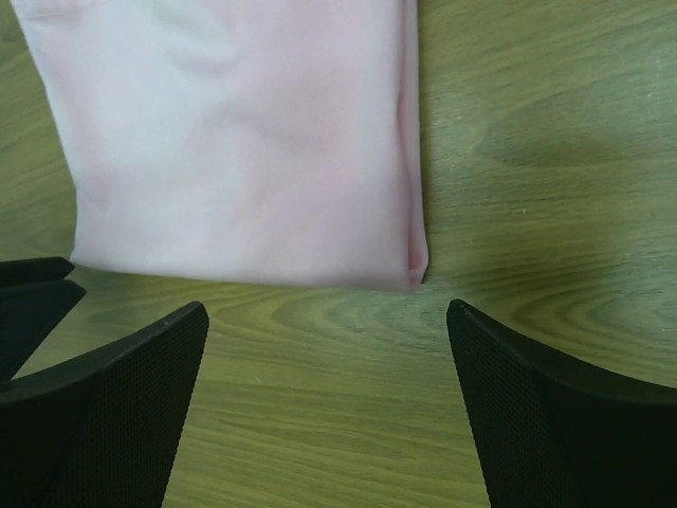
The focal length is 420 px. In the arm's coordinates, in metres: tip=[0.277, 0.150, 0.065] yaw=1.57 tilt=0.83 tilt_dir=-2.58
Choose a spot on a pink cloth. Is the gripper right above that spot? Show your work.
Pink cloth: at (238, 134)
Going straight down, the gripper lands at: (375, 283)
Offset right in the picture ≈ -0.074 m
Offset up in the picture ≈ 0.068 m
Picture right, in the arm's axes = (cos(yaw), sin(yaw)) = (cos(1.57), sin(1.57)) = (0.001, 1.000)
Picture up, in the arm's axes = (-sin(yaw), cos(yaw)) = (-1.000, 0.001)
Move = offset right × picture right + offset up × picture up = -0.074 × (0.001, 1.000) + 0.068 × (-1.000, 0.001) = (-0.068, -0.074) m
New position = tip + move = (0.277, 0.150) + (-0.068, -0.074) = (0.209, 0.076) m
Length of the move = √((-0.068)² + (-0.074)²) = 0.100 m
Lined up (within 0.02 m)? 0.100 ≥ 0.02, so no
